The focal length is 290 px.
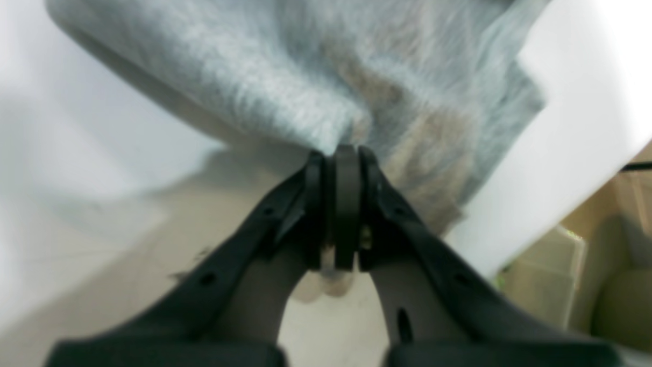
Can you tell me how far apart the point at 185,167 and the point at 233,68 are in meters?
0.05

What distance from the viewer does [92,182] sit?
4.48 inches

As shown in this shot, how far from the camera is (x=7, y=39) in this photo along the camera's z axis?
0.11 meters

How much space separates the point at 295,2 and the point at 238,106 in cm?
5.2

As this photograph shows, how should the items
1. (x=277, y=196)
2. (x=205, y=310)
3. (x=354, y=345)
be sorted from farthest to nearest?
(x=354, y=345)
(x=277, y=196)
(x=205, y=310)

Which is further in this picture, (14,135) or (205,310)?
(14,135)

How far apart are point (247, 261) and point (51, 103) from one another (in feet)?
0.34

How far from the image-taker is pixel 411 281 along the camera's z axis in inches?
2.81

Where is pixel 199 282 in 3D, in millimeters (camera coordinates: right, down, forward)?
(-26, 21, 62)

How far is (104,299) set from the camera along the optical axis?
0.12 meters

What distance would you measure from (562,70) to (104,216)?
284mm

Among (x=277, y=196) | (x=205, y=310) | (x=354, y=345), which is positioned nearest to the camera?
(x=205, y=310)

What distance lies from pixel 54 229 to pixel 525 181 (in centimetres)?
24.8

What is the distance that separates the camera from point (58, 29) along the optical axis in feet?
0.36

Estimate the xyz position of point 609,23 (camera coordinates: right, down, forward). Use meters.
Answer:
(0.223, -0.126, 0.215)

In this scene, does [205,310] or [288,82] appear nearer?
[205,310]

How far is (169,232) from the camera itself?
121 millimetres

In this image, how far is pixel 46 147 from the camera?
0.11 m

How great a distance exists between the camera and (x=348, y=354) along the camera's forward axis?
14.5 centimetres

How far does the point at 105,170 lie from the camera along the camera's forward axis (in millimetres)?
115

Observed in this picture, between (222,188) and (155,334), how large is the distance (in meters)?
0.08

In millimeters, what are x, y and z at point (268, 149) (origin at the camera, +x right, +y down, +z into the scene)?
(-26, -15, 132)

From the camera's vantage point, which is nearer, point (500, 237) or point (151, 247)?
point (151, 247)
